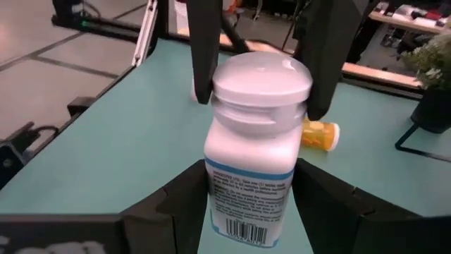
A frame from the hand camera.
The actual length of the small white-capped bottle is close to 9 centimetres.
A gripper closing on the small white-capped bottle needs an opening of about 4 centimetres.
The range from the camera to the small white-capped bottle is 8 centimetres.
